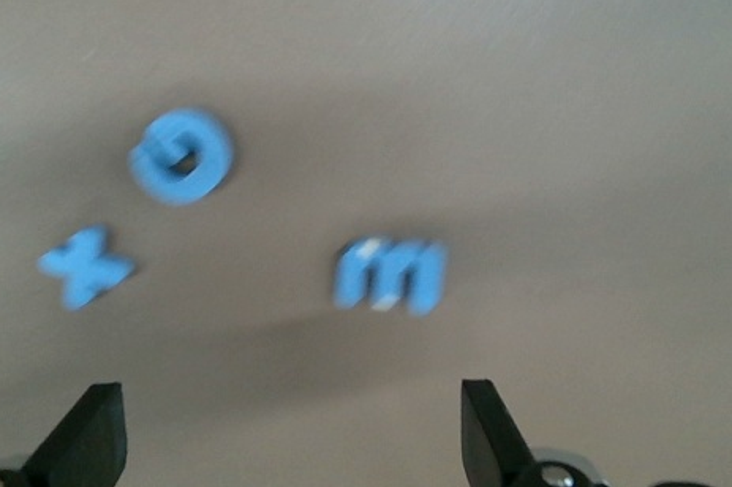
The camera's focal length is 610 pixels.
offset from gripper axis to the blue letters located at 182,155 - Left 0.042 meters, then up 0.059 meters.
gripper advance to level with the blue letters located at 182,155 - 0.064 meters.
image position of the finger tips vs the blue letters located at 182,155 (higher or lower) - Lower.
